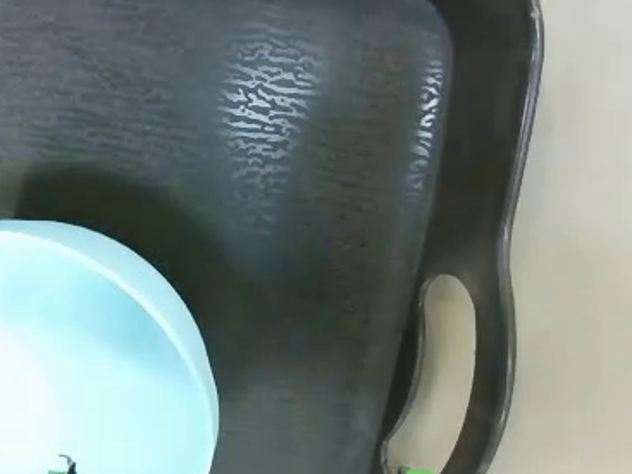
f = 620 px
* **the dark tray at column 326, row 149 depth:** 19.1 cm.
* **depth difference (the surface at column 14, row 102 farther than the surface at column 512, row 142):** 2.7 cm.
* **the surface at column 612, row 261 camera range:** 19.9 cm.
* **estimated 3D distance, the dark tray at column 326, row 149 to the surface at column 541, row 278:** 8.4 cm.
* **the surface at column 452, row 173 depth:** 18.6 cm.
* **the surface at column 452, row 173 distance from the surface at column 612, row 261:** 6.7 cm.
* **camera range to the surface at column 541, row 278:** 20.3 cm.
